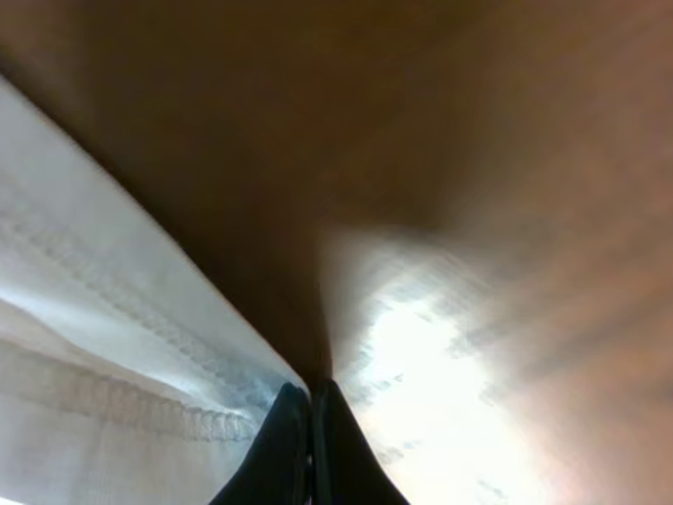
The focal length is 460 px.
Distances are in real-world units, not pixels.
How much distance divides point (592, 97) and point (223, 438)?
98 mm

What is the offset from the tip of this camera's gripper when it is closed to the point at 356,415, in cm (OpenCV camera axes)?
(1.0, 0.2, 0.7)

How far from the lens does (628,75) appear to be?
7.4cm

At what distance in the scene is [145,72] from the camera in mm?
71

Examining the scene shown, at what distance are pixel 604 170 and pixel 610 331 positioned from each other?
0.112ft

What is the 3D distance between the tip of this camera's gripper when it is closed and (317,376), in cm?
0.9

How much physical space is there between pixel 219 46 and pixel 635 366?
0.102m

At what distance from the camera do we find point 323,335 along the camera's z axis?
0.092m

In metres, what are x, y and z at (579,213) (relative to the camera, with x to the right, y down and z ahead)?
(0.043, -0.007, 0.084)

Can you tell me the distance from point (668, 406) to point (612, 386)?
1.5cm

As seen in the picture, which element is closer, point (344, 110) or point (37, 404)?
point (344, 110)

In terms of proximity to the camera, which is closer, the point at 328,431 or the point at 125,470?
the point at 328,431

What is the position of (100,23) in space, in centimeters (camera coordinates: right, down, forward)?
(-3.7, -3.6, 6.8)

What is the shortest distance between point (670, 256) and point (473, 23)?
57mm

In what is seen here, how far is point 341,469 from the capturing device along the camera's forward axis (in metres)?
0.061

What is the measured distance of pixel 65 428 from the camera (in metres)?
0.100

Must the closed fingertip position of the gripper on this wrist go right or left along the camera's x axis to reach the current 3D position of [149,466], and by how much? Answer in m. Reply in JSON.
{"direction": "left", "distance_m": 0.038}

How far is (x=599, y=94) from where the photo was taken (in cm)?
7.5

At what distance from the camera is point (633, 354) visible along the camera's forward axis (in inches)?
3.81

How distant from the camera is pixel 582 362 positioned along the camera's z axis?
9.7 cm

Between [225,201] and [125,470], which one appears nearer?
[225,201]

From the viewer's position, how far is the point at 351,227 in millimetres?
83

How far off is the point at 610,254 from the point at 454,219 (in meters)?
0.031

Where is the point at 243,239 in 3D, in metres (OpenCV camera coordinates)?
(-0.017, -0.002, 0.083)
